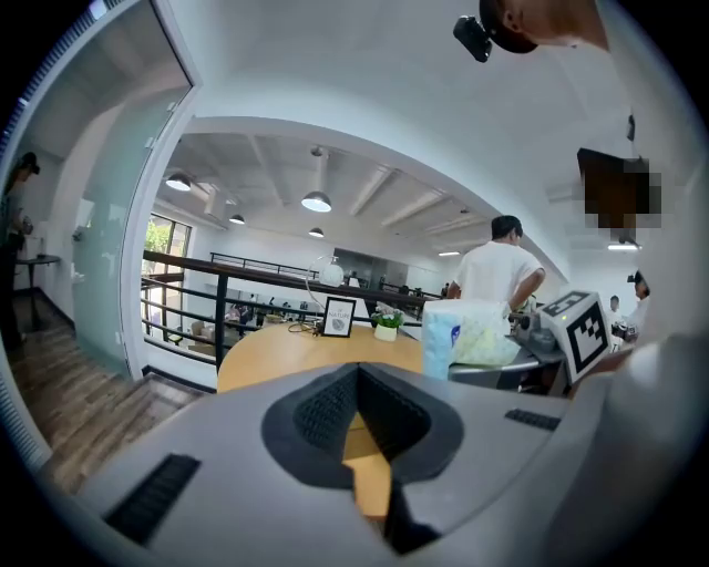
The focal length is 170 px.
1. Estimate depth: pixel [492, 210]. Report lengths in m. Reply in plain English.
Roughly 1.46 m.
2. For pixel [349, 165] and pixel [357, 207], which is farther from the camera? Reply in plain English.
Pixel [357, 207] is further away.
3. Guess how far pixel [338, 186] is from the lens. Report lengths in m. Reply in plain English.
4.21 m.
4. If I drew a straight line from pixel [349, 165] to pixel [247, 229], how long would it be, in m? Reply in plain English.
About 4.40 m apart.
5. Judge whether pixel [421, 227] lies more than 2.4 m away from the camera. Write 1 for yes and 0 for no.
1
